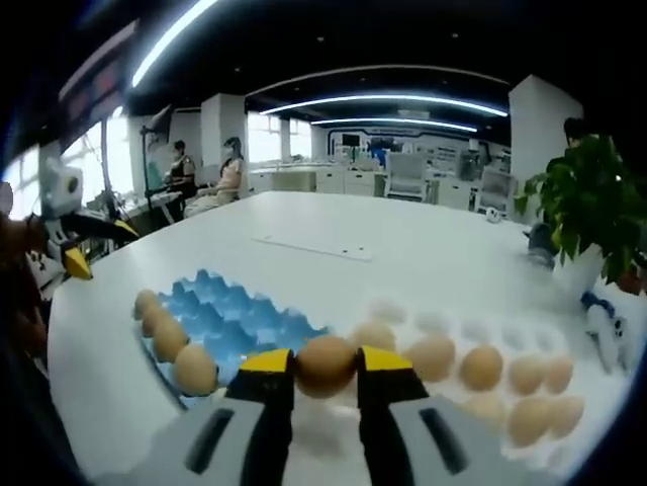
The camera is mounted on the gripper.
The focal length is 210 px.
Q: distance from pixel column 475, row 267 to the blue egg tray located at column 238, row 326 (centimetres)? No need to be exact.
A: 40 centimetres
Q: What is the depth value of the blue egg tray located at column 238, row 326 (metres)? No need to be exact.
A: 0.18 metres
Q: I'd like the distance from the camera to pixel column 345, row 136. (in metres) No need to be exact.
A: 4.79 metres
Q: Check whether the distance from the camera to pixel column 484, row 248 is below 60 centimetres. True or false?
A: true
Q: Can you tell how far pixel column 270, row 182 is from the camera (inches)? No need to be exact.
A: 116 inches
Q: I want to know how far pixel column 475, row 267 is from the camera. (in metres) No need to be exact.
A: 0.33 metres
